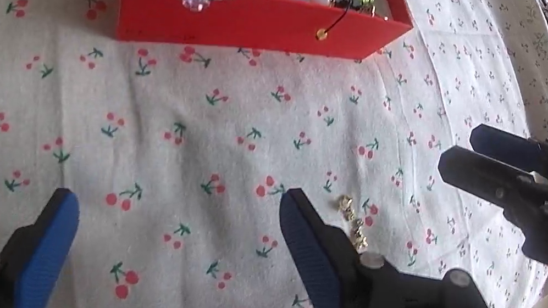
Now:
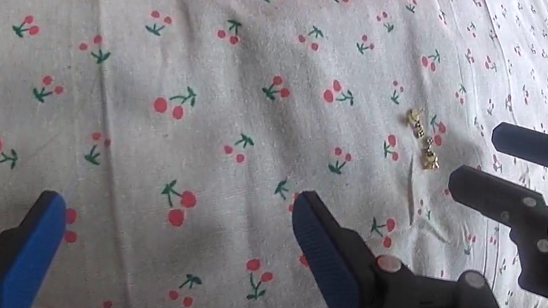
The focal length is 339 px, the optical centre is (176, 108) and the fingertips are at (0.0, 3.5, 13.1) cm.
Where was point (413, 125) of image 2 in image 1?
[344, 210]
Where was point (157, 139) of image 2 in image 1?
[108, 227]
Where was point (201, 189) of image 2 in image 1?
[143, 269]
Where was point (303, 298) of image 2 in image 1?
out of view
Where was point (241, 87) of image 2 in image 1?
[182, 183]
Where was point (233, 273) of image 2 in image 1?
out of view
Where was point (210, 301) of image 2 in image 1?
out of view
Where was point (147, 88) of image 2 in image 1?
[100, 185]
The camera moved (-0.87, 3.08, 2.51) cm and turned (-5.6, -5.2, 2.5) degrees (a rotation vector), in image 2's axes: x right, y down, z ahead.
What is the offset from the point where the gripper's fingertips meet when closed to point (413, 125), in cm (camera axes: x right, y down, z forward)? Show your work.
Same point in image 1: (344, 210)
Lens distortion: too large to triangulate
Depth ~ 15.1 cm
Right of the camera ~ 12.9 cm
Down from the camera ~ 0.9 cm
From the fingertips = (right, down, depth) - fingertips = (12.9, 0.9, 15.1) - (0.0, 3.5, 13.1) = (12.9, -2.6, 2.0) cm
Between the fingers? no
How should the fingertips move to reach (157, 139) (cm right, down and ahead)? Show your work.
Same point in image 1: (108, 227)
Lens distortion: too large to triangulate
Depth ~ 13.4 cm
Right of the camera = (x - centre x) * depth / focal length = (157 - 176) * 13.4 / 339 = -0.8 cm
Down from the camera = (y - centre y) * depth / focal length = (139 - 108) * 13.4 / 339 = 1.2 cm
From the fingertips = (right, down, depth) - fingertips = (-0.8, 1.2, 13.4) - (0.0, 3.5, 13.1) = (-0.8, -2.3, 0.3) cm
Between the fingers? no
